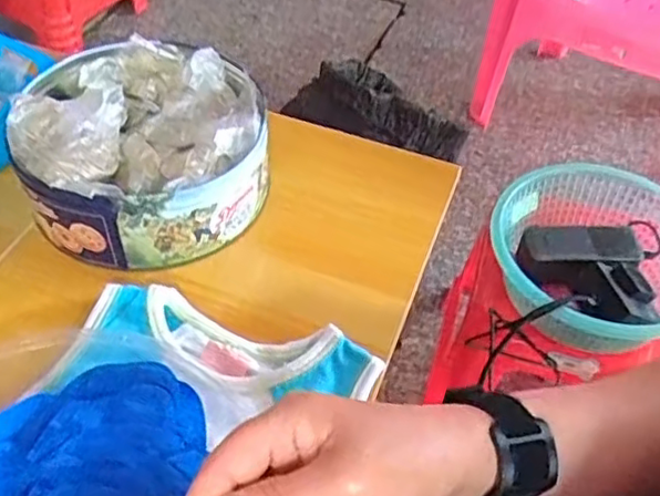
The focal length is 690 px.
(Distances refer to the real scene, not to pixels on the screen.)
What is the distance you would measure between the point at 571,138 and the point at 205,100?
976 mm

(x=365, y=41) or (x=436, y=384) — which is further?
(x=365, y=41)

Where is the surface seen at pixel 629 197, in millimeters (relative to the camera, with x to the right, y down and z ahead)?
(345, -58, 795)

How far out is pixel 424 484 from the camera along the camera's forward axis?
11.93 inches

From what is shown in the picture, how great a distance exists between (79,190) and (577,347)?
0.518 m

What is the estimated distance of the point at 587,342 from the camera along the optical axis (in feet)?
2.334

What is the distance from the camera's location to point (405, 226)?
0.555 m

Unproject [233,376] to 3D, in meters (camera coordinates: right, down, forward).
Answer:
(-0.063, 0.083, 0.453)

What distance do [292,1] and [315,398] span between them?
1.375 m

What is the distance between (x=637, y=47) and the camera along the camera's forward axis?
43.16 inches

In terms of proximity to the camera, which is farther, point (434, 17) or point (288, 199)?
point (434, 17)

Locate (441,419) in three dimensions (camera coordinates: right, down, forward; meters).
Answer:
(0.053, 0.081, 0.330)

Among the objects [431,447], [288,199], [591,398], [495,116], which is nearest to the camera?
[431,447]

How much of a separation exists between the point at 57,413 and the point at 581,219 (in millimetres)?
637

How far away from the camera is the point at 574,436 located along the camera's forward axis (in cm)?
35.4

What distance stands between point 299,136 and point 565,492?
36.9 centimetres

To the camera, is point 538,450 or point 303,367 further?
point 303,367

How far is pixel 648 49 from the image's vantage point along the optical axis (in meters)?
1.097

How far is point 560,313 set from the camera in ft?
2.222

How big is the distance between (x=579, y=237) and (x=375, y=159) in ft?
1.008

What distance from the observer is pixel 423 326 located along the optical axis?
1.066 m

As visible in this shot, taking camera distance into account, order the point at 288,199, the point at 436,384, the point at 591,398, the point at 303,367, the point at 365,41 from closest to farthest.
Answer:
the point at 591,398
the point at 303,367
the point at 288,199
the point at 436,384
the point at 365,41

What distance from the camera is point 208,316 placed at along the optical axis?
49.4cm
